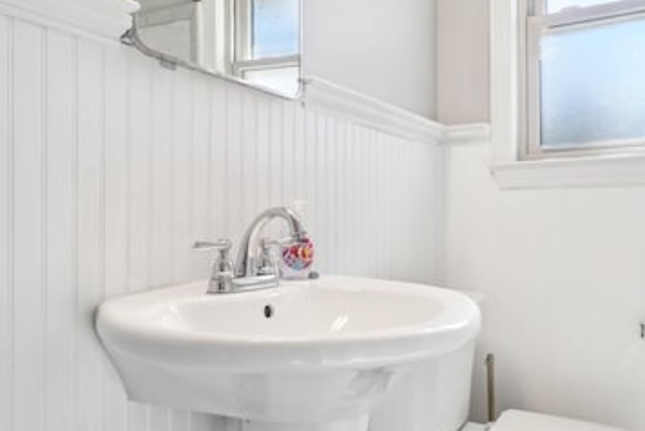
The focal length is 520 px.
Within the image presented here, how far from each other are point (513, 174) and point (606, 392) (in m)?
0.69

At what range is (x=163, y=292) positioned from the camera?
85 cm

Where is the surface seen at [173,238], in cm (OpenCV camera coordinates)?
(-23, 4, 91)

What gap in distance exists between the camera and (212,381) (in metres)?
0.63

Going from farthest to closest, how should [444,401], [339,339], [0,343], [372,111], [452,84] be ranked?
[452,84] → [372,111] → [444,401] → [0,343] → [339,339]

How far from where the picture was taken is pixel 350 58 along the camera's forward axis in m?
1.40

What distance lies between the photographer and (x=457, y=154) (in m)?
1.69

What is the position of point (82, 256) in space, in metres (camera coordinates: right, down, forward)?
(-0.32, 0.06, 0.80)

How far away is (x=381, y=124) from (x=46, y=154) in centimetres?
87

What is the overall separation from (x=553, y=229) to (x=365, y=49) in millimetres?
756

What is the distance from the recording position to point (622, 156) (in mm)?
1347

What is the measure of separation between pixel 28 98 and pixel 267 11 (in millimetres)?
526

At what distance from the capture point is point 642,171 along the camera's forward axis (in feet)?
4.31

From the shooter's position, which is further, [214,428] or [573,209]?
[573,209]

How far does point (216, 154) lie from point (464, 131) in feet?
3.07

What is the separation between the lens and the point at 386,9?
154 centimetres

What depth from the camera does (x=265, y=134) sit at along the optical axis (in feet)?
3.58

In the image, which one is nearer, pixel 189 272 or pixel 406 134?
pixel 189 272

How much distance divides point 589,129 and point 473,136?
14.4 inches

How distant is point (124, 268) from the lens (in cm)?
84

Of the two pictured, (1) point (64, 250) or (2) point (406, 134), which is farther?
(2) point (406, 134)

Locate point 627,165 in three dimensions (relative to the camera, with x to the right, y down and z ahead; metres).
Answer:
(0.85, -0.14, 1.33)

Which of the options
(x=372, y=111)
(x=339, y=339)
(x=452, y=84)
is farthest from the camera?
(x=452, y=84)
